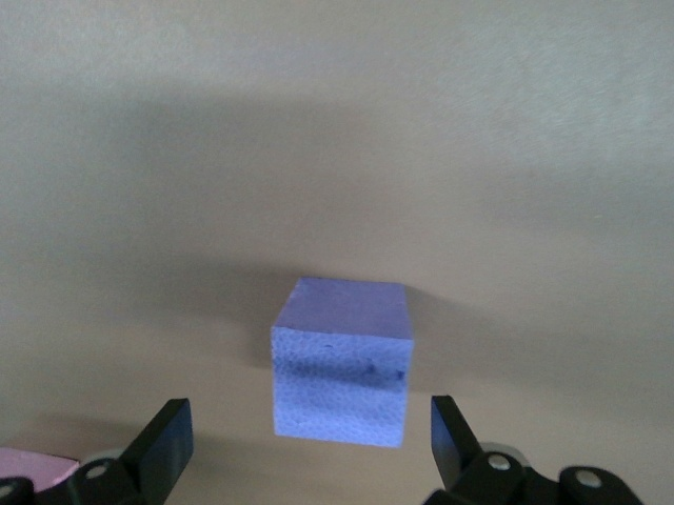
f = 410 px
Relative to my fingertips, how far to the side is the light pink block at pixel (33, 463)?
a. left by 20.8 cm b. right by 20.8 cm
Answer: a. left by 20.8 cm
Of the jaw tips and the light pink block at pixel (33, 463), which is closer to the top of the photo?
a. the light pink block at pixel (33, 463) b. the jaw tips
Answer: b. the jaw tips
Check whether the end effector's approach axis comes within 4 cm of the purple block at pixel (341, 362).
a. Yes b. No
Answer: a. Yes
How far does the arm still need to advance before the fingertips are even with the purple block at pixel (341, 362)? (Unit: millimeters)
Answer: 9 mm
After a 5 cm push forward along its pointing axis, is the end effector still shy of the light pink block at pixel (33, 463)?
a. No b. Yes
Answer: b. Yes
